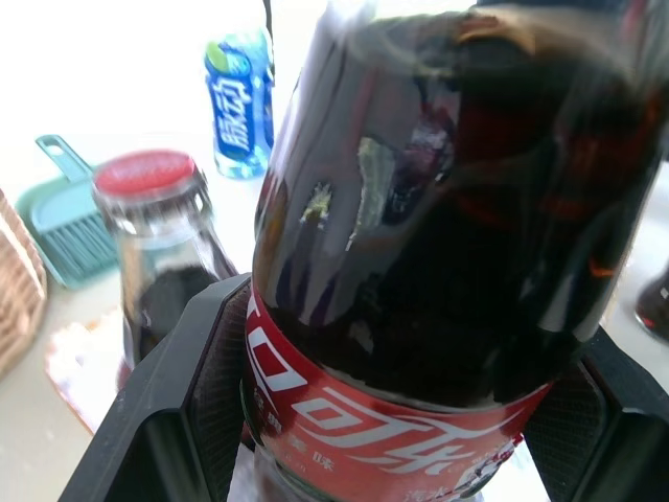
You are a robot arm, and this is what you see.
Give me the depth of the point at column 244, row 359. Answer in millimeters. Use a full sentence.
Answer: The image puts the point at column 244, row 359 at a depth of 72 millimeters.
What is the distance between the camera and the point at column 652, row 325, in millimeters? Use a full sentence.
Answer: The depth of the point at column 652, row 325 is 323 millimeters.
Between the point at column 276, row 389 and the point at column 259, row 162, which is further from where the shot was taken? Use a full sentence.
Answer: Measured from the camera, the farther of the point at column 259, row 162 and the point at column 276, row 389 is the point at column 259, row 162.
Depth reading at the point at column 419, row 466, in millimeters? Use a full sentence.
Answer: The z-distance from the camera to the point at column 419, row 466 is 62 millimeters.
